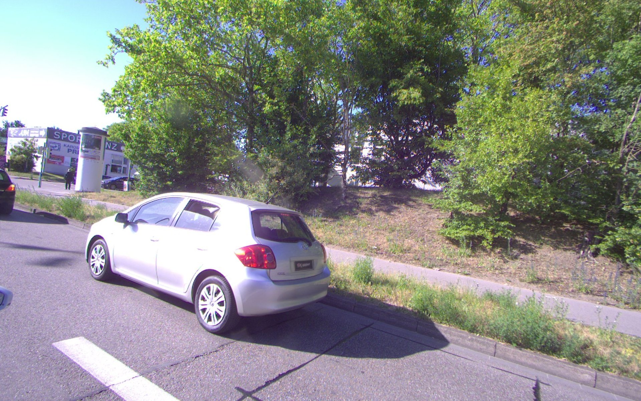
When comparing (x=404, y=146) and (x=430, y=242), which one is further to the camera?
(x=404, y=146)

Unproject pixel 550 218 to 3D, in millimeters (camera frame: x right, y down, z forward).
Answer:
(7475, 269, 10759)

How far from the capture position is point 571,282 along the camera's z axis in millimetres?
7785

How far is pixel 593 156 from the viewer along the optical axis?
9.63m

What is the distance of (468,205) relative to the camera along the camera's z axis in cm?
976

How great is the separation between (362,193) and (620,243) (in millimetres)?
9071

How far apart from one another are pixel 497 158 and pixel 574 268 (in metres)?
3.58

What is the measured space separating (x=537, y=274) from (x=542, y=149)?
329 centimetres

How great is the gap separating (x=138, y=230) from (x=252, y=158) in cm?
1018

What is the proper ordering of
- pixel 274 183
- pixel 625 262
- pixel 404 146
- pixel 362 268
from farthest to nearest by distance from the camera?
pixel 404 146 > pixel 274 183 > pixel 625 262 > pixel 362 268

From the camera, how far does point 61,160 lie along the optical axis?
46.9m

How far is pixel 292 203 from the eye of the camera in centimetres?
1401

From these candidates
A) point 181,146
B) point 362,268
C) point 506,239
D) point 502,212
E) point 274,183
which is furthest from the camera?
point 181,146

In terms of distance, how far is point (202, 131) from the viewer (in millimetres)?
16406

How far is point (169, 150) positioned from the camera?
1710 centimetres

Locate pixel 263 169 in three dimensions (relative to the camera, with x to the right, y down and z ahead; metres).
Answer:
(-2.47, -1.63, 14.03)

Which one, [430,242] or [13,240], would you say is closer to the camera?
[13,240]

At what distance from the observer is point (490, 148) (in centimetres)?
935

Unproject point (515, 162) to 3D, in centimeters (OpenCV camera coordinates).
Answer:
(484, -113, 822)

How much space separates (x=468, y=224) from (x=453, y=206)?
2.25ft

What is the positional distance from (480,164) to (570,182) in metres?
2.67

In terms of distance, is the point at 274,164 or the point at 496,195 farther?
the point at 274,164

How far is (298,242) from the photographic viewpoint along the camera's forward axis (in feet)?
13.0
